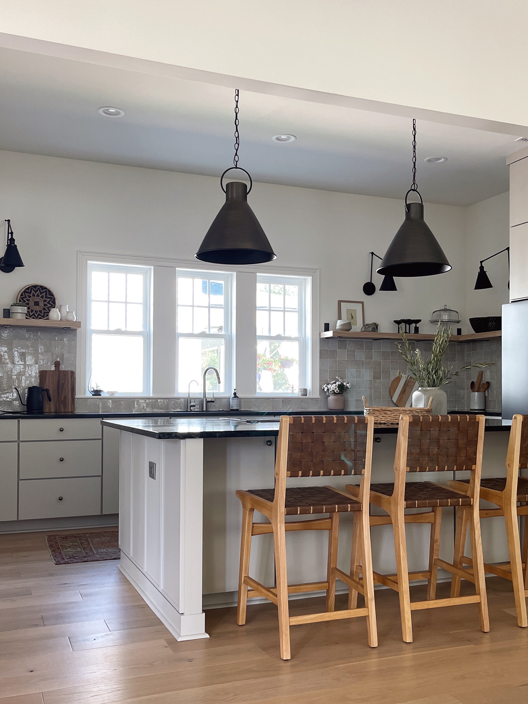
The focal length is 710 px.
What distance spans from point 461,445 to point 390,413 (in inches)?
16.1

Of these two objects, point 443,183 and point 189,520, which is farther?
point 443,183

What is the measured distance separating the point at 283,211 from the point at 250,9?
4.08 metres

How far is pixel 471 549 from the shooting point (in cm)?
346

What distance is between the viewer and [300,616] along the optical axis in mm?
2842

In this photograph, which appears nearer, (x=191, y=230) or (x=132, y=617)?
(x=132, y=617)

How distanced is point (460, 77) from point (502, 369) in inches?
127

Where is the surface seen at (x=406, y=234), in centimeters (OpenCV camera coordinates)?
(77, -63, 386)

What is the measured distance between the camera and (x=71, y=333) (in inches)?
239

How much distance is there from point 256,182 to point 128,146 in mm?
1382

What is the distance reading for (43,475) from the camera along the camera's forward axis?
5.33 m

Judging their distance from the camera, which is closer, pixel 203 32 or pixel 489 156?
pixel 203 32

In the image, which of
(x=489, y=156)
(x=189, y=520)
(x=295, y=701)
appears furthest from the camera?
(x=489, y=156)

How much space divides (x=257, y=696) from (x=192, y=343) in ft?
14.5

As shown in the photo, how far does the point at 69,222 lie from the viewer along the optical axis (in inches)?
239

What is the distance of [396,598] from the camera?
11.6 ft

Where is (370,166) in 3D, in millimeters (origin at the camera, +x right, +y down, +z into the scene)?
(914, -1585, 6148)

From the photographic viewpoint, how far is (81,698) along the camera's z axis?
2359 mm

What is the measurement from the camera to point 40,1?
2456 millimetres

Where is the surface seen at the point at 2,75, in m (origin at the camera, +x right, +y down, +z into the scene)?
(-1.58, -1.67, 4.43)

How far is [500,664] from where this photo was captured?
2.63 metres

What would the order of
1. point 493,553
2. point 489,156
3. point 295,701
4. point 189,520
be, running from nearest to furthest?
point 295,701 → point 189,520 → point 493,553 → point 489,156

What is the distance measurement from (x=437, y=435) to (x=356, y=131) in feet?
9.85
